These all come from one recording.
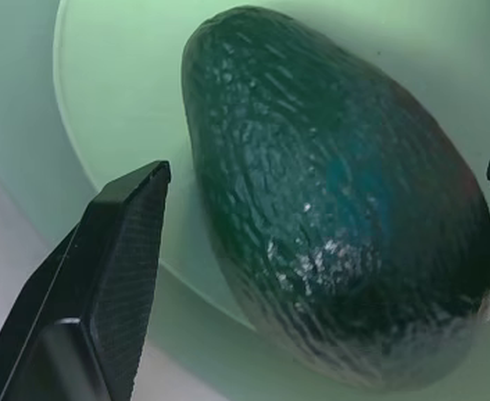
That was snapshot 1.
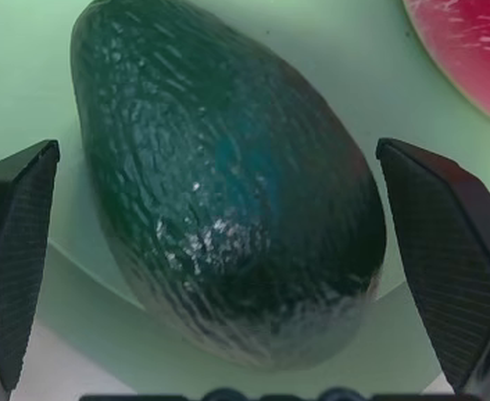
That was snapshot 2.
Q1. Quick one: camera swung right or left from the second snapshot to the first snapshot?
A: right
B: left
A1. B: left

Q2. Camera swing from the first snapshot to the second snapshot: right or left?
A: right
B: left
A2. A: right

